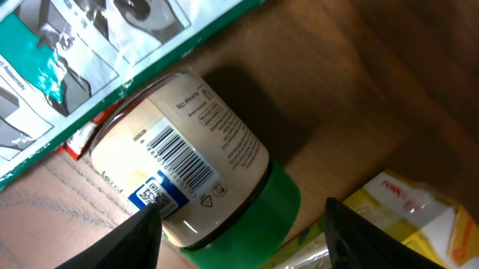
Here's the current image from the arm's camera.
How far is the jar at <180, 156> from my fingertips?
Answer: 34 millimeters
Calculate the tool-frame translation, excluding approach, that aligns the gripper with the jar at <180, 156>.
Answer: 22 millimeters to the left, 22 millimeters up
